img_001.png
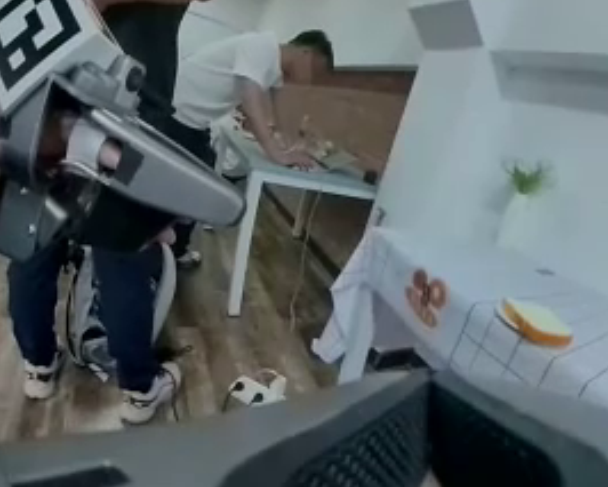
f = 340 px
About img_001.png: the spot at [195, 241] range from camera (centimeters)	249
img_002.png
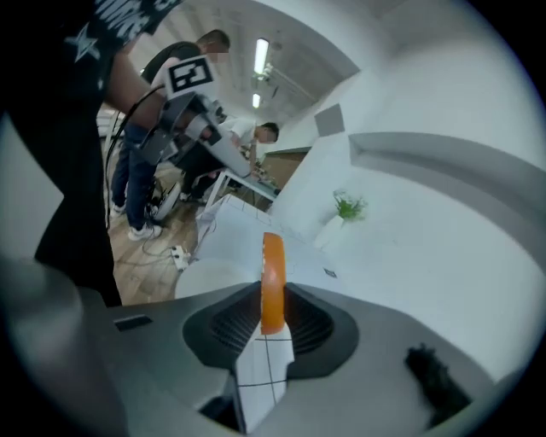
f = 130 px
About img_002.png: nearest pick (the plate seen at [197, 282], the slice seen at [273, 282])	slice
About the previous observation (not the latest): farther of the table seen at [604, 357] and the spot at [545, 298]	spot at [545, 298]
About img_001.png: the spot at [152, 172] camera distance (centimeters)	21
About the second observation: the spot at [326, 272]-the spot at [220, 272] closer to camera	spot at [220, 272]
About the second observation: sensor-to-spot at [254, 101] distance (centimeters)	415
